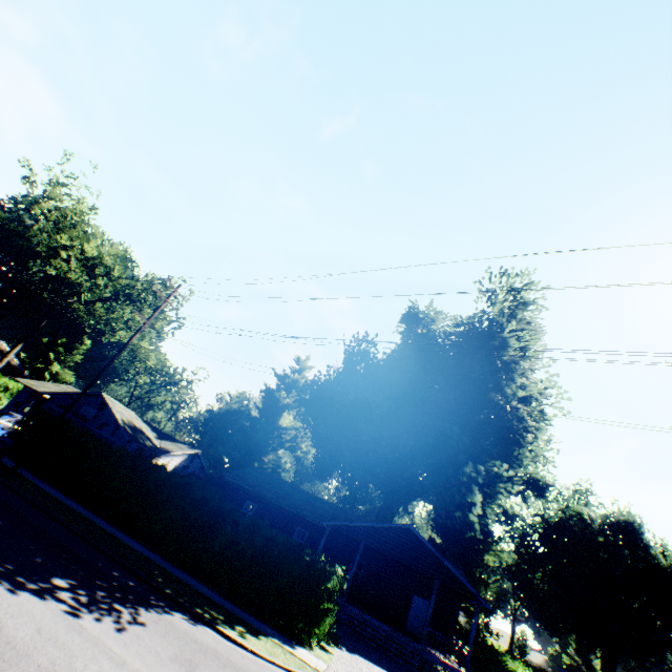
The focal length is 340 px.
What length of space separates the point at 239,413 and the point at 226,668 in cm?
5737

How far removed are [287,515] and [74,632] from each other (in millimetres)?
23466

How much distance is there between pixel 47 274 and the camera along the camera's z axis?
62.5m

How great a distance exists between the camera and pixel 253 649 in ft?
33.0

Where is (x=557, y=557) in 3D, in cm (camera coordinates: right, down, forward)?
(2870, 2870, 4362)

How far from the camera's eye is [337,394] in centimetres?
3638

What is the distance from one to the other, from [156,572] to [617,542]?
2112 inches

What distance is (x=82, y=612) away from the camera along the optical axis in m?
7.56

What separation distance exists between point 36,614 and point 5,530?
177 inches

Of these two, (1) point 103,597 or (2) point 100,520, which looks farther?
(2) point 100,520

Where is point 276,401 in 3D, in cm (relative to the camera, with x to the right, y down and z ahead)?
(-822, 909, 4653)

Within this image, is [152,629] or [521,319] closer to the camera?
[152,629]

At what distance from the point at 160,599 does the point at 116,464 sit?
31.7ft

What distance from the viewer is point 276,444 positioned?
45.2 m

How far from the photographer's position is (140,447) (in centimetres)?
2984

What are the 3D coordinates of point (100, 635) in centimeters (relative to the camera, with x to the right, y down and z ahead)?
(-496, 631, 707)

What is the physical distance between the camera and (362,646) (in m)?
17.8

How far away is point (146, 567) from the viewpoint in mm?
12188

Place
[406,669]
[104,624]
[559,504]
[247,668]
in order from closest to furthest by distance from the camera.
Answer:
[104,624] → [247,668] → [406,669] → [559,504]

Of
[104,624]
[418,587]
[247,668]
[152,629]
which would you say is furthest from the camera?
[418,587]

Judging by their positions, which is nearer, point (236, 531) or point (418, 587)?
point (236, 531)

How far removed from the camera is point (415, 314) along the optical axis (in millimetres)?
38469

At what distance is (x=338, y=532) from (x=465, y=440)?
12.8 m
